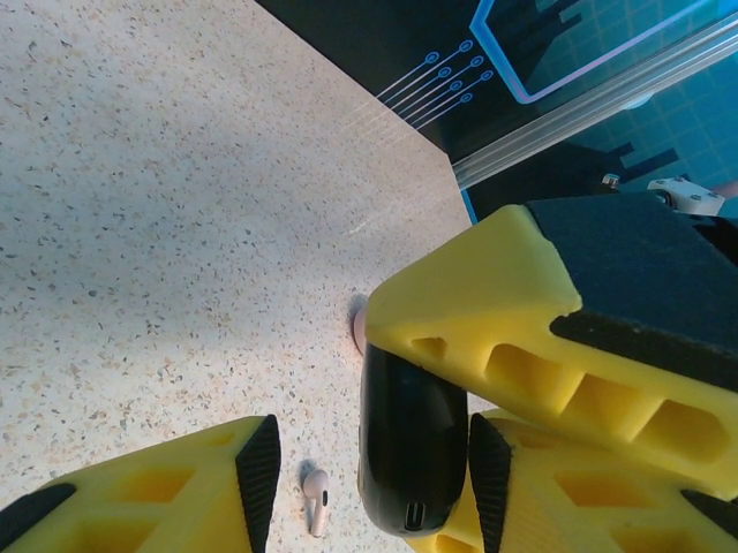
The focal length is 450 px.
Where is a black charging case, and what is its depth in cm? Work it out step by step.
Location: (412, 455)
Edges: (360, 440), (467, 444)
Size in pixels = √((467 − 360)² + (444 − 440)²) = 107 px
Real size ≈ 2.1 cm
Distance from the camera = focal length × real size / size in pixels = 450 × 2.1 / 107 = 8.8 cm
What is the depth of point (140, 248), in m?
0.220
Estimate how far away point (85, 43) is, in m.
0.239
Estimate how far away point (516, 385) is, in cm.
7.6
